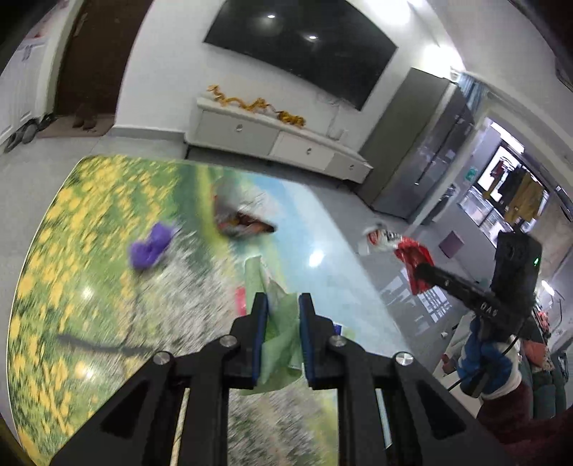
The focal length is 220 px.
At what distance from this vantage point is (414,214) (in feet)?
8.73

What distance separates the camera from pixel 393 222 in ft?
7.77

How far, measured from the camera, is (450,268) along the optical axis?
2.39m

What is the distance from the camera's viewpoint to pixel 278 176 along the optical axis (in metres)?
1.76

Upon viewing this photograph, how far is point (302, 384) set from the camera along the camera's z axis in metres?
0.21

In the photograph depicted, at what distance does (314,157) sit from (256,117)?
25.79 inches

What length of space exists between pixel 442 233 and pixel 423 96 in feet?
8.91

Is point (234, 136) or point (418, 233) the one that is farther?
point (418, 233)

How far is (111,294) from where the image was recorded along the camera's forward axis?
0.599 feet

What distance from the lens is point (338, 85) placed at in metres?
1.52

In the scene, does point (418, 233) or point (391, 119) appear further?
point (418, 233)

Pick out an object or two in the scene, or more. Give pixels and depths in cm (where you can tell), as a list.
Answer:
- table (53, 286)
- white low cabinet (271, 138): 150.5 cm
- crumpled green paper (275, 323)

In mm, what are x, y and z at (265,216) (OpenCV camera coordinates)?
(-33, -47, 412)

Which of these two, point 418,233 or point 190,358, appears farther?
point 418,233

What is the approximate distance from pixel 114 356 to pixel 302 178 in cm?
197.0

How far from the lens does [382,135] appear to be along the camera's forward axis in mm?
2023

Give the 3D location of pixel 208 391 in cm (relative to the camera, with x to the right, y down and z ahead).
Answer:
(-2.2, 4.3, 5.1)

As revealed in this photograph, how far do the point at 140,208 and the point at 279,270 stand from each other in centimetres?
24.1
